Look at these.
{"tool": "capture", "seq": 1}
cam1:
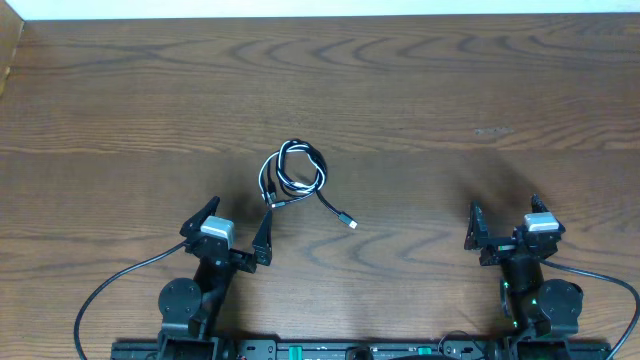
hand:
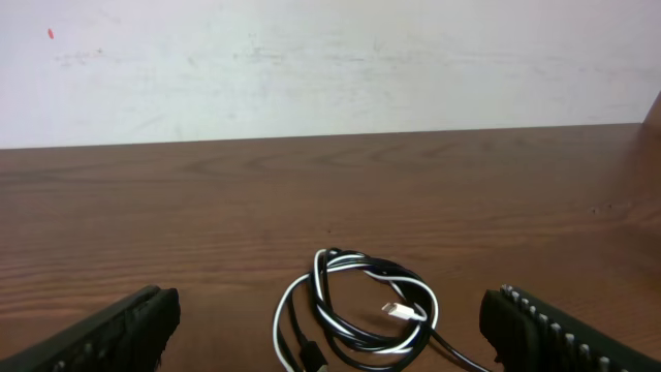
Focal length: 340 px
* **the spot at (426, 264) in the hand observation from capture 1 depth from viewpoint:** 355 millimetres
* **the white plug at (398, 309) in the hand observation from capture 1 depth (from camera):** 293 millimetres
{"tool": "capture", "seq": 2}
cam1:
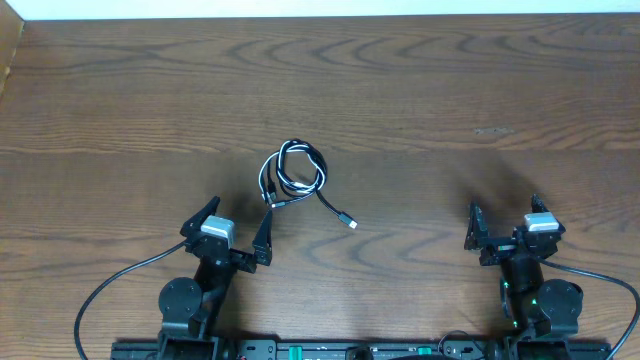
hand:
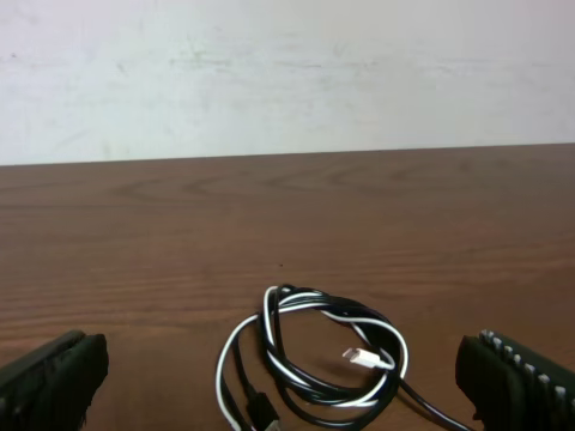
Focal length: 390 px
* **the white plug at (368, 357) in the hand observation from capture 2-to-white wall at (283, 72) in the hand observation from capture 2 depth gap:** 265 millimetres
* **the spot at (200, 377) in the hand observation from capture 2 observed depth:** 275 millimetres
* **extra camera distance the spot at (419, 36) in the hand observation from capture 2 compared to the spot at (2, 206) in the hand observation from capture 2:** 151 millimetres
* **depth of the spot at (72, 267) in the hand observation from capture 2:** 362 millimetres
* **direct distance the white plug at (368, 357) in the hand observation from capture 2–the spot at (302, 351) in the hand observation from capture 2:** 50 millimetres
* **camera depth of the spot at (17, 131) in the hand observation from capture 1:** 480 millimetres
